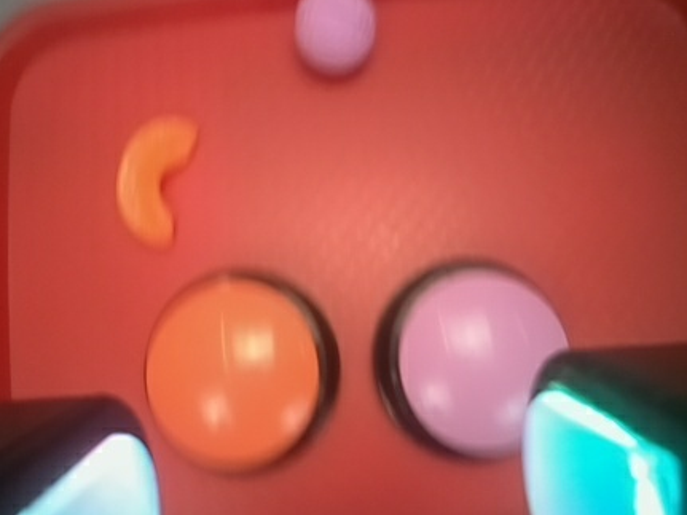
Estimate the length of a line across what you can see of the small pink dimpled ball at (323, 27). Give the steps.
Real size ≈ 3.9 cm
Endpoints: (295, 27), (375, 27)
Size in the image = 375 - 295 = 80 px
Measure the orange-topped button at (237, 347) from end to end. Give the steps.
Real size ≈ 8.2 cm
Endpoints: (237, 278), (237, 469)
Size in the image = 469 - 278 = 191 px
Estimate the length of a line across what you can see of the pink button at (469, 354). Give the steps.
Real size ≈ 7.9 cm
Endpoints: (431, 437), (507, 274)
Size in the image = sqrt((507 - 431)^2 + (437 - 274)^2) = 180 px
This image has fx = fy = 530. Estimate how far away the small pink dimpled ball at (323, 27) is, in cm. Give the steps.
Distance from the camera = focal length * real size / size in the image = 530 * 3.9 / 80 = 25.8 cm
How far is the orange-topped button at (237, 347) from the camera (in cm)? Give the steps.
Distance from the camera = focal length * real size / size in the image = 530 * 8.2 / 191 = 22.8 cm
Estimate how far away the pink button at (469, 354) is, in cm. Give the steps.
Distance from the camera = focal length * real size / size in the image = 530 * 7.9 / 180 = 23.3 cm
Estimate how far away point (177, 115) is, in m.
0.267
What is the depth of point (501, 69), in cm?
27.4
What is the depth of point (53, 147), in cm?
26.4
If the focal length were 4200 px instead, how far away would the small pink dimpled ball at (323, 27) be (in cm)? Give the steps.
Distance from the camera = focal length * real size / size in the image = 4200 * 3.9 / 80 = 204.8 cm
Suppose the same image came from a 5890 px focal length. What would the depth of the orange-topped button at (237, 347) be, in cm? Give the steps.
Distance from the camera = focal length * real size / size in the image = 5890 * 8.2 / 191 = 252.9 cm
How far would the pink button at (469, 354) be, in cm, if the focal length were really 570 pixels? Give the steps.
Distance from the camera = focal length * real size / size in the image = 570 * 7.9 / 180 = 25.0 cm
